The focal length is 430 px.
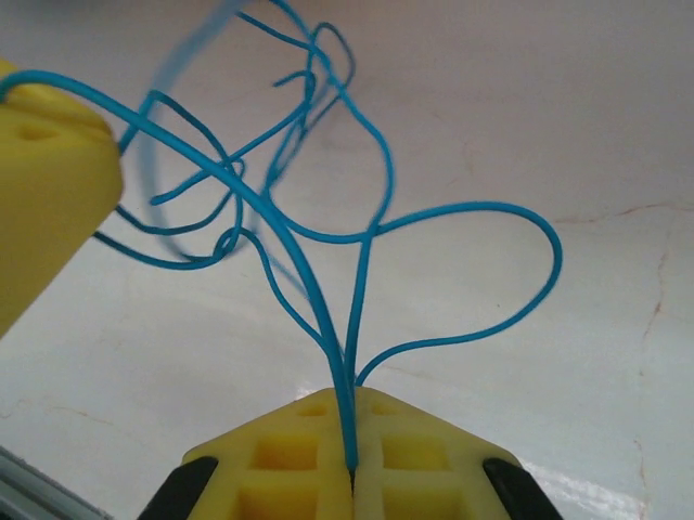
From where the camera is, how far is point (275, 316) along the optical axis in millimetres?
205

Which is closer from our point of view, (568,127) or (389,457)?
(389,457)

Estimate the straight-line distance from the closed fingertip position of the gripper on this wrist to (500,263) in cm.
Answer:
9.6

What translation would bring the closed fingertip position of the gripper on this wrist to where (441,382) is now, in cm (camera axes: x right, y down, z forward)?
(3.8, 1.6, 7.9)

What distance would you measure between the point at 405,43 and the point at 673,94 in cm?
9.8

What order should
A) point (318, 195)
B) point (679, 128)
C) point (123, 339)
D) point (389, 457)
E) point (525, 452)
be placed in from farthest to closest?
1. point (123, 339)
2. point (318, 195)
3. point (525, 452)
4. point (679, 128)
5. point (389, 457)

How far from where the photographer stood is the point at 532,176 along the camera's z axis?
0.518 feet

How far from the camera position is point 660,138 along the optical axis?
0.465 ft

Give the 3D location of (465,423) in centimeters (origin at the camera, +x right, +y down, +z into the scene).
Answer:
(4.8, 6.5, 17.0)

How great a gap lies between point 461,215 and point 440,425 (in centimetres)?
11.0

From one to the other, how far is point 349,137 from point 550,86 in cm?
8.1

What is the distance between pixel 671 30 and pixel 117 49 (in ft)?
0.88

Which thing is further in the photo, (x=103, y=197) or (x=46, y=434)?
(x=46, y=434)

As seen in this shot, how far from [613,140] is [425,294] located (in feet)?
0.28

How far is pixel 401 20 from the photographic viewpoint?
17.7cm

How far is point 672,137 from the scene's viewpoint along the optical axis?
14.0 centimetres

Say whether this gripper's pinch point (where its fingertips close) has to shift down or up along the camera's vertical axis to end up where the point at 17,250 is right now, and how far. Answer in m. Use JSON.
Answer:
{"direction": "up", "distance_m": 0.035}

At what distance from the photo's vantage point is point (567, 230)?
0.15m

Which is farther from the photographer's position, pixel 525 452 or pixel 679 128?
pixel 525 452

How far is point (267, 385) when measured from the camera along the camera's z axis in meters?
0.21

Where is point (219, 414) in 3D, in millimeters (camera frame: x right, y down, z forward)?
(-65, 80, 220)

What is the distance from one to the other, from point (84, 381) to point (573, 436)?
0.882 feet

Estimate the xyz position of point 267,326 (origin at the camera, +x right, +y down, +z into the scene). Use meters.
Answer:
(-0.038, 0.032, 0.207)

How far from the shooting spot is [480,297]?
0.17 meters

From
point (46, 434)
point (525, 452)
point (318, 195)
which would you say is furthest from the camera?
point (46, 434)

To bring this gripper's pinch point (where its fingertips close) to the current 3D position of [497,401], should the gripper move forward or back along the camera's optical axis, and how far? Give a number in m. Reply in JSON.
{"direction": "forward", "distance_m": 0.071}

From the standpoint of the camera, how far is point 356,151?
0.612 feet
